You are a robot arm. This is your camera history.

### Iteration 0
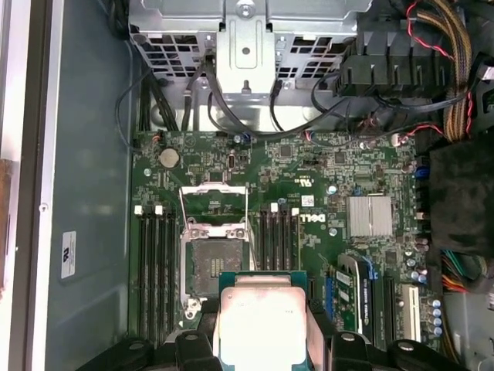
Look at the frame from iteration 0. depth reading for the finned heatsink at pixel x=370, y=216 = 12.4 inches

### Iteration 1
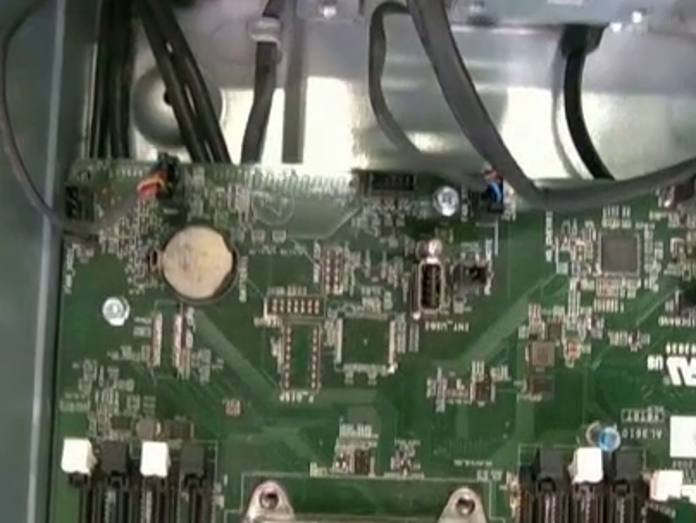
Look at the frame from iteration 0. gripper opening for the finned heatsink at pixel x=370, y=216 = 1.8 inches
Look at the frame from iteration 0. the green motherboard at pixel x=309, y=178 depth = 12.8 inches
